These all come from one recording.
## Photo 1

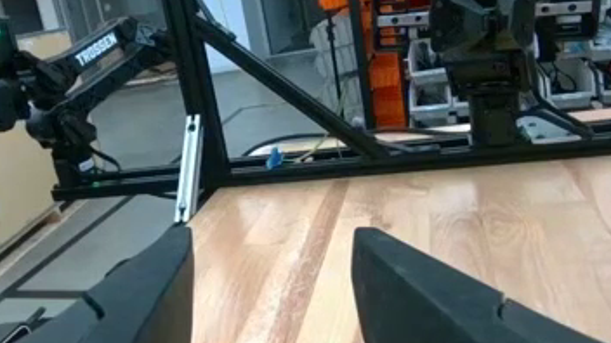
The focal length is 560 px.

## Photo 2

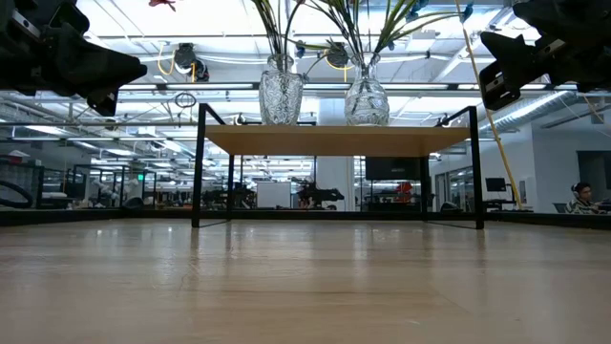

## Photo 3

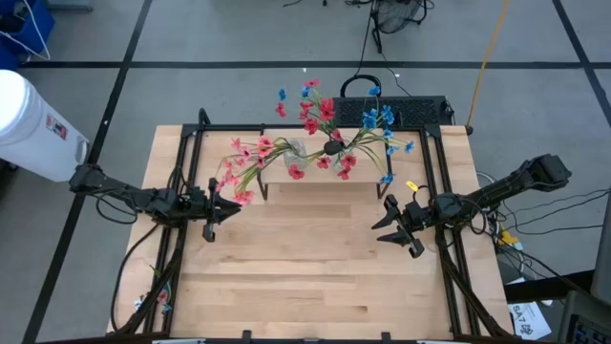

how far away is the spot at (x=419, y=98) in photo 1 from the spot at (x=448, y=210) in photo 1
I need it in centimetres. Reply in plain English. Estimated: 193.5 cm.
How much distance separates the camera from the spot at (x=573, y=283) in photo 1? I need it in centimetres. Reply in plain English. 44.5 cm, roughly.
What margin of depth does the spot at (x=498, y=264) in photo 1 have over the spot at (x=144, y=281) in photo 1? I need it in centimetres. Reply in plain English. I'd say 40.5 cm.
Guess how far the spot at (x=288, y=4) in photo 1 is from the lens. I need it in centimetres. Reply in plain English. Roughly 475.1 cm from the viewpoint.
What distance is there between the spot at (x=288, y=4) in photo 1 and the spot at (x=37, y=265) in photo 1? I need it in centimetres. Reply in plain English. About 310.5 cm apart.
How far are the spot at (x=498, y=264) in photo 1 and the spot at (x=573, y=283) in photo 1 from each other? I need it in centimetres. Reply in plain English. Close to 5.5 cm.
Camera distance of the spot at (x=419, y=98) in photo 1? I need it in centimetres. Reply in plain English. It's roughly 246.7 cm from the lens.
